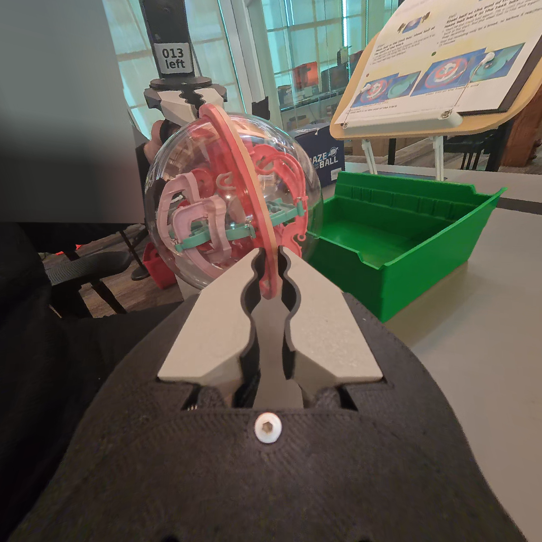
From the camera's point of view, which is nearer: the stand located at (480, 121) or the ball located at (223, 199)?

Looks like the ball.

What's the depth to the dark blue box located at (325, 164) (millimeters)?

Its depth is about 692 mm.

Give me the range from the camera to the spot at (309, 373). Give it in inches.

Somewhere near 2.7 in.

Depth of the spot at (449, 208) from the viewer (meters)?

About 0.329 m.

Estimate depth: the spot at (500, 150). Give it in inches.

The spot at (500, 150) sits about 59.1 in away.

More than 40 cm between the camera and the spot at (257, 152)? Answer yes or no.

no

